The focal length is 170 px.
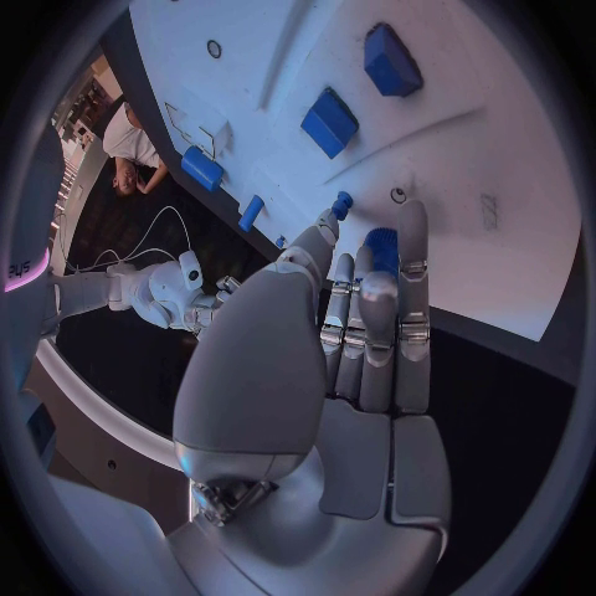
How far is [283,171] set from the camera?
14.3 centimetres

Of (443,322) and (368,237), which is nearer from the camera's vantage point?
(368,237)

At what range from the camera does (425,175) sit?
66 mm

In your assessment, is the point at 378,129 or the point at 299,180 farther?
the point at 299,180

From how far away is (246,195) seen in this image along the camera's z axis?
0.695ft

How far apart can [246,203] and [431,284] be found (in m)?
0.256

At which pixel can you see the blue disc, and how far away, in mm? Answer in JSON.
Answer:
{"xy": [384, 247], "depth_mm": 123}

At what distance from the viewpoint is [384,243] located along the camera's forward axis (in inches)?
4.83

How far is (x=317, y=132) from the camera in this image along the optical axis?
0.062 metres

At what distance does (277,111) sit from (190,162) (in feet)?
0.552

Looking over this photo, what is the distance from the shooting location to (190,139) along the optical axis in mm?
142

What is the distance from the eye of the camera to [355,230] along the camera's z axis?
0.499ft

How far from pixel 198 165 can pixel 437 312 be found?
0.350 meters

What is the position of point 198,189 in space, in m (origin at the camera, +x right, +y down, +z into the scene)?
(-0.328, -0.280, 0.438)

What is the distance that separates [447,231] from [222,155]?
241 mm

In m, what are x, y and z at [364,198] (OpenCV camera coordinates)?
(0.048, -0.060, 0.111)

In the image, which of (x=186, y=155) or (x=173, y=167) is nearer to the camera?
(x=186, y=155)

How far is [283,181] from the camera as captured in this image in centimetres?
15.7

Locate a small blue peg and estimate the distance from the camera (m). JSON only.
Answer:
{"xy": [342, 200], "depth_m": 0.119}
